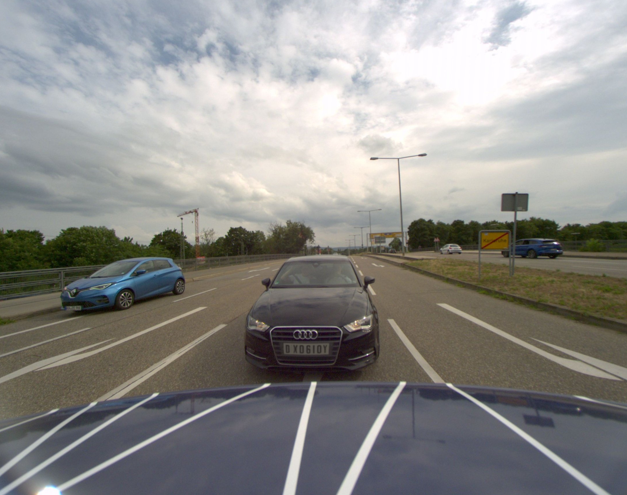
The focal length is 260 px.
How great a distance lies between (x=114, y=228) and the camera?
70.6m

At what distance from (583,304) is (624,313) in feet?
2.52

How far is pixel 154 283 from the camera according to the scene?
9.16 metres

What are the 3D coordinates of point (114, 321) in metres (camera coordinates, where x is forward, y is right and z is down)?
(7.08, -5.34, 1.99)

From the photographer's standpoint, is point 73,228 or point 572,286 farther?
point 73,228

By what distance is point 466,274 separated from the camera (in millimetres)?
11255

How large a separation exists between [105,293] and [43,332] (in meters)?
1.46

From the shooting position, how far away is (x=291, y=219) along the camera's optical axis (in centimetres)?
7214

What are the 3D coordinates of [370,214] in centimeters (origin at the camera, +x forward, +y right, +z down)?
(6204, 1332, -784)

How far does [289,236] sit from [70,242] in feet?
180

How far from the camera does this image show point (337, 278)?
196 inches

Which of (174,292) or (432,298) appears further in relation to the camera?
(174,292)

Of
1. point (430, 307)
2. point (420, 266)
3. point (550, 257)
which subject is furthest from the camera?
point (550, 257)

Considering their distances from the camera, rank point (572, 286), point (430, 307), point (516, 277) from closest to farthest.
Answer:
point (430, 307) < point (572, 286) < point (516, 277)

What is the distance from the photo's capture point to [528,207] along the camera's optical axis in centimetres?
883

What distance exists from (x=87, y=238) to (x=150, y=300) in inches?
3003

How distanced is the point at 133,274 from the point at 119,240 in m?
78.7

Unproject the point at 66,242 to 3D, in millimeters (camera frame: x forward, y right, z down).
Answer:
(65066, -60669, -1118)

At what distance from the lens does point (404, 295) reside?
8760 mm

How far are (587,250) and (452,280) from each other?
24.7m

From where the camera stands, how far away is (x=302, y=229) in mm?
70420

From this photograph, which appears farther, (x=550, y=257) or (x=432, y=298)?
(x=550, y=257)

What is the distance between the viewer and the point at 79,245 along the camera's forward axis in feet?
211
